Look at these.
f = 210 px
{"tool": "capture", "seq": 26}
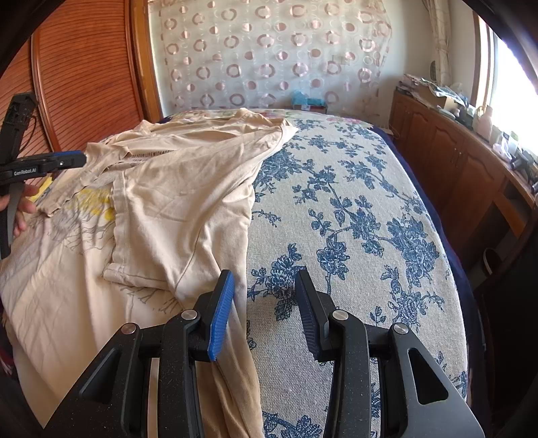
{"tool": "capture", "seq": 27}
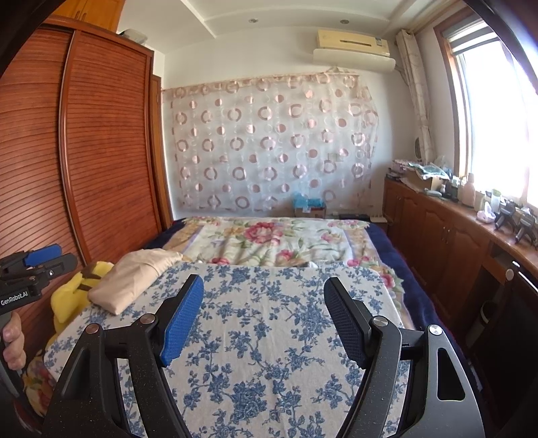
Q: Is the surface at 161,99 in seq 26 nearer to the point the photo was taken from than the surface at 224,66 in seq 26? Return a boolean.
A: false
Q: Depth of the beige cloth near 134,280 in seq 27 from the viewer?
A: 40.3cm
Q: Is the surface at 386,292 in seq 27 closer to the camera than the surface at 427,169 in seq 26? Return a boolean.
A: true
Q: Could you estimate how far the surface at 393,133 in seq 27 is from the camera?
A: 175.9cm
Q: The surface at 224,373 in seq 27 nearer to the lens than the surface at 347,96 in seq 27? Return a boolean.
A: true
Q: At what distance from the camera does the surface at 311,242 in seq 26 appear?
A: 15.2cm
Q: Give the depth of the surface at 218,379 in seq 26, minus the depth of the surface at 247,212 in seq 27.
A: -219.4cm
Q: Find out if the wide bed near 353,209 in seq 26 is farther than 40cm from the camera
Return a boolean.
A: false
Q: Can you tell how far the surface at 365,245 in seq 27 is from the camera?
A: 110.6cm
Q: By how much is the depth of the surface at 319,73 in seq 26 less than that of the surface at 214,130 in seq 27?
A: 48.9cm
